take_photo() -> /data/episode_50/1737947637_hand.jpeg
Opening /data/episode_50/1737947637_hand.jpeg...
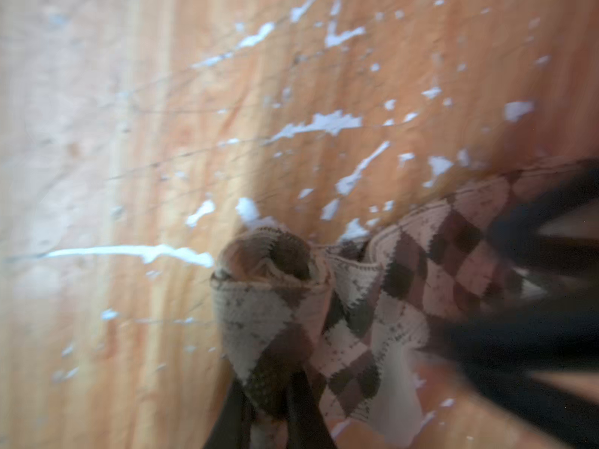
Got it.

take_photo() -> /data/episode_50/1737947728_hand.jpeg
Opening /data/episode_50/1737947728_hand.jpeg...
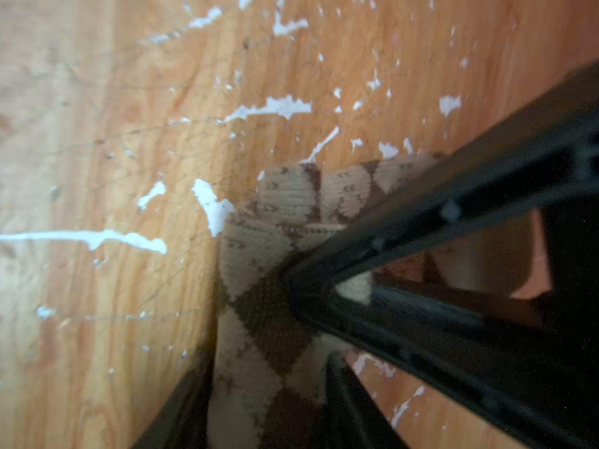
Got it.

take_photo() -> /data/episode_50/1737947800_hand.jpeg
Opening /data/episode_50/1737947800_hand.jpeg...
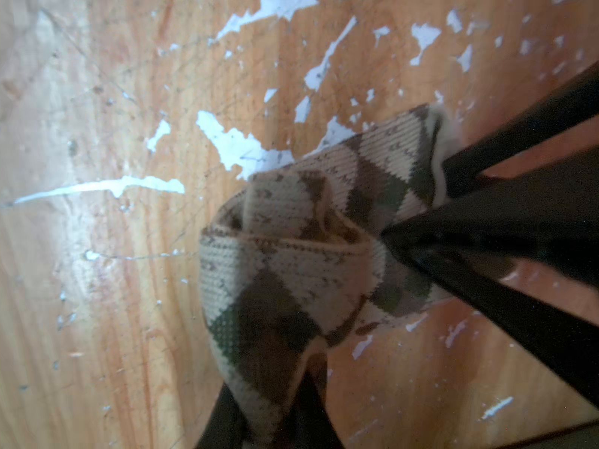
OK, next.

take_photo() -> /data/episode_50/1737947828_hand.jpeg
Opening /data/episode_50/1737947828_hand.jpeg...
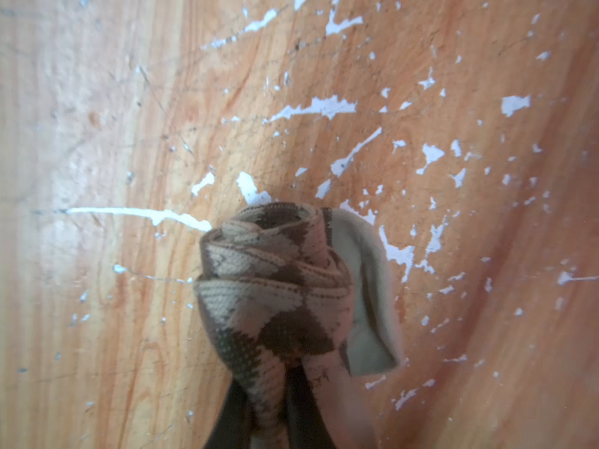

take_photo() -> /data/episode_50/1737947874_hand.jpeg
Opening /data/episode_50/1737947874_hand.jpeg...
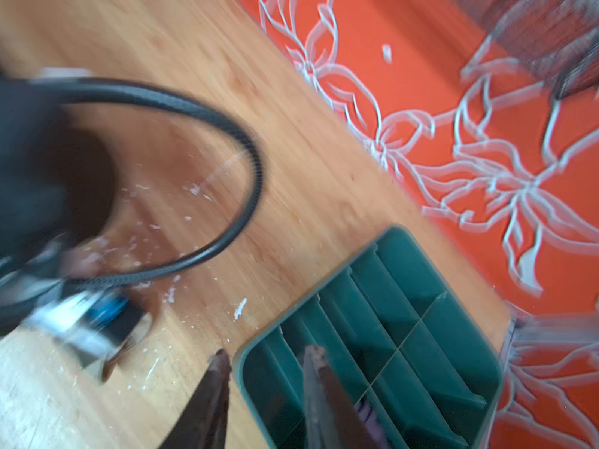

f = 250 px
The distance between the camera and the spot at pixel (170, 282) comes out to 30.4 cm.
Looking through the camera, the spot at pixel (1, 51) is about 30.4 cm away.
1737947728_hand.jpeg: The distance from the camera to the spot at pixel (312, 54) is 10.2 cm.
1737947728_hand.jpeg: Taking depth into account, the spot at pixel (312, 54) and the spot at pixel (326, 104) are 1.9 cm apart.
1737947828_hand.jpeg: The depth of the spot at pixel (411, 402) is 18.5 cm.
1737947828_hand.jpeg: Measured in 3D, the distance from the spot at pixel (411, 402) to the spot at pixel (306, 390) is 15.3 cm.
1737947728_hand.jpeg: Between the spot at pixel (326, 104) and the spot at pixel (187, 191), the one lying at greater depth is the spot at pixel (326, 104).
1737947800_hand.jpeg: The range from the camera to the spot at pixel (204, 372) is 10.6 cm.
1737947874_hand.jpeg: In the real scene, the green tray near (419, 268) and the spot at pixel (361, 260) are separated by 8.6 cm, point to point.
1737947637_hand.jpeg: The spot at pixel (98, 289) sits 7.7 cm from the camera.
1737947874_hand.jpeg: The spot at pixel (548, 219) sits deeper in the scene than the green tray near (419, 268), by 7.1 cm.
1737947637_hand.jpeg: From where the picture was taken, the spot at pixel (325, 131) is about 9.8 cm away.
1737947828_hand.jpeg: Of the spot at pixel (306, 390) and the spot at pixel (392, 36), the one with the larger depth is the spot at pixel (392, 36).
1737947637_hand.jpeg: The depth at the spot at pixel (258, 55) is 8.2 cm.
